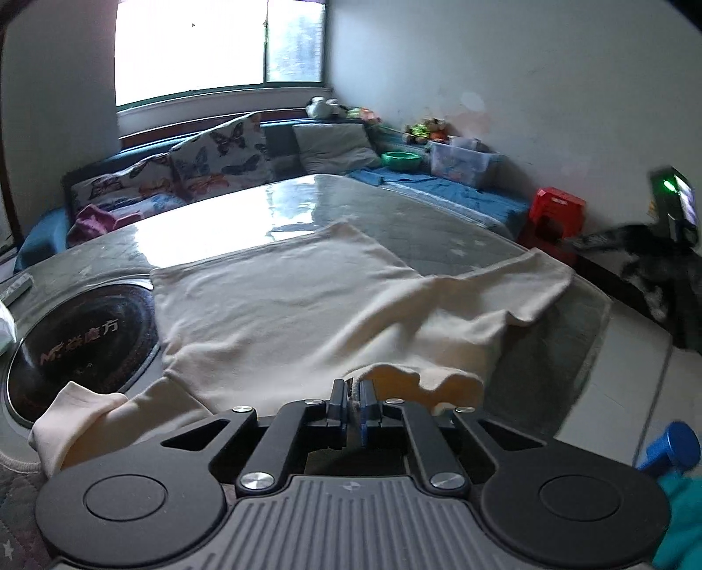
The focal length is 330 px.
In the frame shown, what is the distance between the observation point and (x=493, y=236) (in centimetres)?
51.2

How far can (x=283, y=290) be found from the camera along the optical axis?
34.9 centimetres

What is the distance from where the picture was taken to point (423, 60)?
203.9 cm

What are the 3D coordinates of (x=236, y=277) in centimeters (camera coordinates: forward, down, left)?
(36.9, -3.8, 13.8)

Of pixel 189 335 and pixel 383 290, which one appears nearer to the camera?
pixel 189 335

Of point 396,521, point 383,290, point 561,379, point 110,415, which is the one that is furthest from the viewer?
point 383,290

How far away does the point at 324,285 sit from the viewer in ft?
1.172

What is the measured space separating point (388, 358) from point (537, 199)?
186.3cm

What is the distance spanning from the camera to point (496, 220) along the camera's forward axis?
1505mm

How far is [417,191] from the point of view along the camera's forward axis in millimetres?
1781

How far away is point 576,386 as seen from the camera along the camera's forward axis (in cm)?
24.8

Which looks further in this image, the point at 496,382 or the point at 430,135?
the point at 430,135

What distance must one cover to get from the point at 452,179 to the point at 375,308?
208.9 cm

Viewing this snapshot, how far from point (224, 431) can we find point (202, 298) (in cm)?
28.9

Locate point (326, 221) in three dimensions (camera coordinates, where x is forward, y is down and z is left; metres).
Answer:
(0.519, -0.144, 0.043)

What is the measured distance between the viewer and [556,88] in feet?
4.693

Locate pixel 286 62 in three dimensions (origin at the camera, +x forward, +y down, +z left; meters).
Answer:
(2.543, -2.497, 0.668)

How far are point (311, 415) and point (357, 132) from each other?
8.678 ft

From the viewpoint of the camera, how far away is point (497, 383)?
0.253 metres

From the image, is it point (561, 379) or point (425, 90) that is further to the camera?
point (425, 90)

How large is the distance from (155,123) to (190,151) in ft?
2.854

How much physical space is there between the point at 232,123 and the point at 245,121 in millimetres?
100

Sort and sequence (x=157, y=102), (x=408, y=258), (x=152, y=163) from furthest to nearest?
(x=157, y=102) → (x=152, y=163) → (x=408, y=258)
